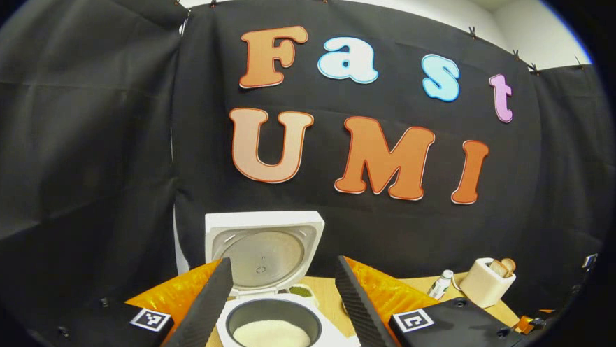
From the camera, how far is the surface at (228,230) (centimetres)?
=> I'd estimate 31.5 cm.
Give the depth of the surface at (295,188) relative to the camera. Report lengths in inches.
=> Approximately 31.1 in.
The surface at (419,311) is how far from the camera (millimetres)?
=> Roughly 72 mm.
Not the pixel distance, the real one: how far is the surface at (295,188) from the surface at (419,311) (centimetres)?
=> Straight line: 72.6 cm.
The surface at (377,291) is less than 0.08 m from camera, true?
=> nope
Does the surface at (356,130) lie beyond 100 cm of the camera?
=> nope
